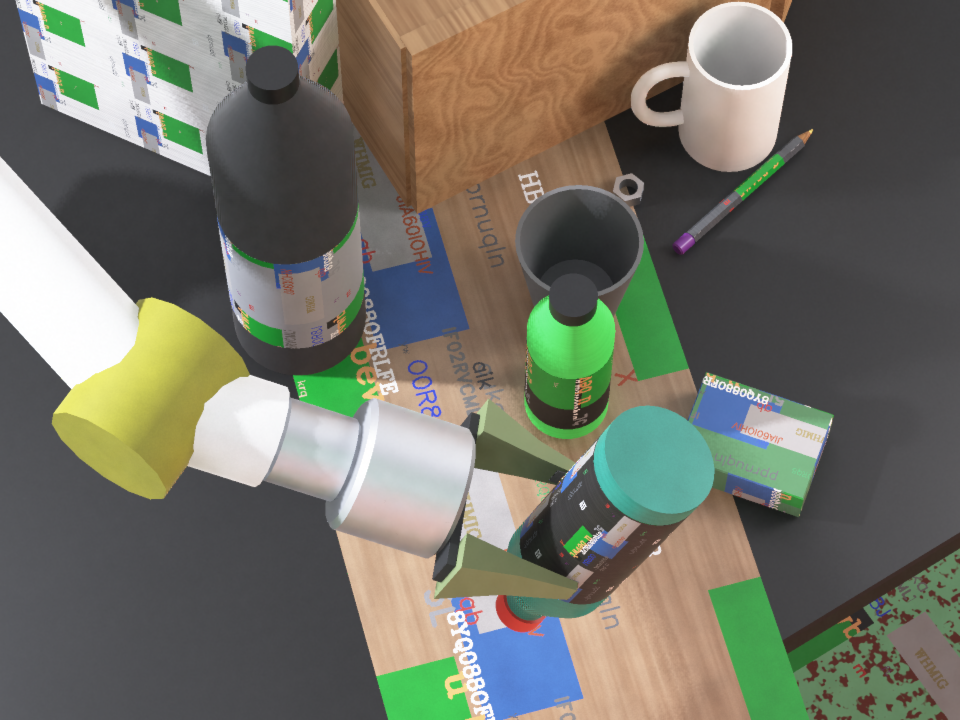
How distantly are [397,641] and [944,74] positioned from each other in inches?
22.12

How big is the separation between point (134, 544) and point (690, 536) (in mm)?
356

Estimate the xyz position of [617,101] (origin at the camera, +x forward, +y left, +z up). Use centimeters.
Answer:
(202.3, -9.4, 17.6)

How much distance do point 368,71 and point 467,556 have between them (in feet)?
1.400

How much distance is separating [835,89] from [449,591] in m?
0.573

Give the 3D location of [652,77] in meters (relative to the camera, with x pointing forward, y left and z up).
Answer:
(1.950, -0.114, 0.186)

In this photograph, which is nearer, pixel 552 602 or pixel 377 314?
pixel 552 602

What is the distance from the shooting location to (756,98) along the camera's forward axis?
1.936 meters

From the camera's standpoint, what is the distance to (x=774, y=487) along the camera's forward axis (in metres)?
1.883

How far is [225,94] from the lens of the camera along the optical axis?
1902 mm

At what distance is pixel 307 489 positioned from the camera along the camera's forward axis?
1635 millimetres

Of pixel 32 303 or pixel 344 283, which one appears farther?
pixel 344 283

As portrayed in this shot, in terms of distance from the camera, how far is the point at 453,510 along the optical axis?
5.343 ft

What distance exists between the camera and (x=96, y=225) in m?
2.000

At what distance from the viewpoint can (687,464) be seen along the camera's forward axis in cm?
160.9

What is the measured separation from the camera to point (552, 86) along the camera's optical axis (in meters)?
1.955
